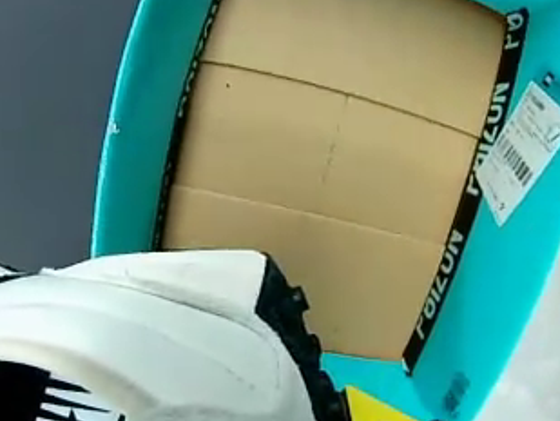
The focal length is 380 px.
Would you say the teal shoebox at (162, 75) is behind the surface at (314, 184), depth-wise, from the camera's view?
No
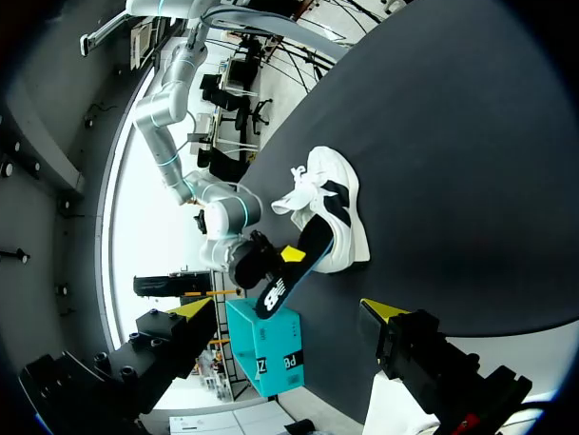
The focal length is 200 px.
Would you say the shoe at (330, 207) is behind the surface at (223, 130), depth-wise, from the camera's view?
No
